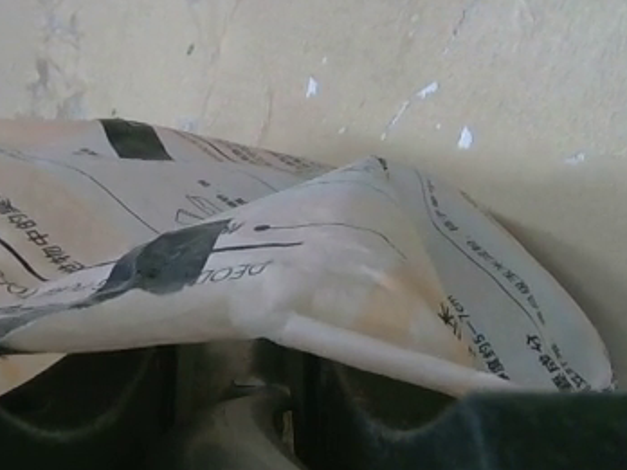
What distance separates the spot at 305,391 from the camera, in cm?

Depth: 8.0 cm.

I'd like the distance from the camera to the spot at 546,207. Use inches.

About 8.9 in.

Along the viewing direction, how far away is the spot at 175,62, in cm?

The spot at 175,62 sits about 33.9 cm away.

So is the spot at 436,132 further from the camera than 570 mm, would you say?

no

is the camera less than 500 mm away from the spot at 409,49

yes

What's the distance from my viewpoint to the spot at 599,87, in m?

0.208 m or so.

